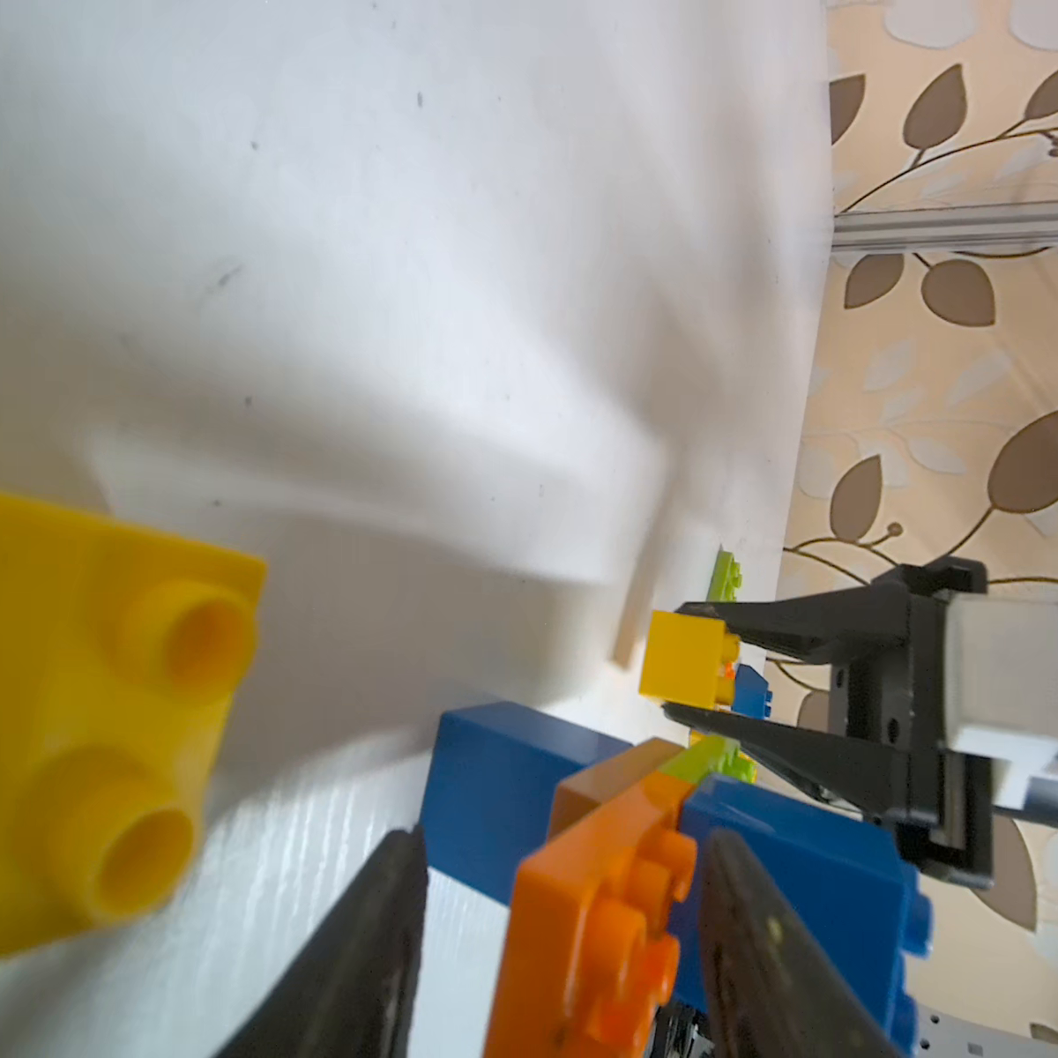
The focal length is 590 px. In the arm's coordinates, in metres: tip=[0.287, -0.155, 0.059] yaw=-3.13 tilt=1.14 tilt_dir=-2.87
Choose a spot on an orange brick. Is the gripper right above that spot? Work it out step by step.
Orange brick: pixel (592, 926)
Spot straight below the gripper: (566, 861)
Offset right in the image ~ -0.018 m (measured parallel to the ground, though from here the point appears right of the landing spot)
Offset up in the image ~ 0.010 m (measured parallel to the ground, though from here the point appears below the landing spot)
Image right, in the arm's axes = (cos(yaw), sin(yaw)) = (cos(-3.13), sin(-3.13)) = (-1.000, -0.012)
Image up, in the arm's axes = (-sin(yaw), cos(yaw)) = (0.012, -1.000)
Move = offset right * image right + offset up * image up = -0.018 * (-1.000, -0.012) + 0.010 * (0.012, -1.000) = (0.018, -0.010) m
Target = tip + move = (0.287, -0.155) + (0.018, -0.010) = (0.305, -0.165) m
Distance to move = sqrt(0.018**2 + (-0.010)**2) = 0.021 m
Lined up (within 0.02 m)? 0.021 >= 0.02, so no
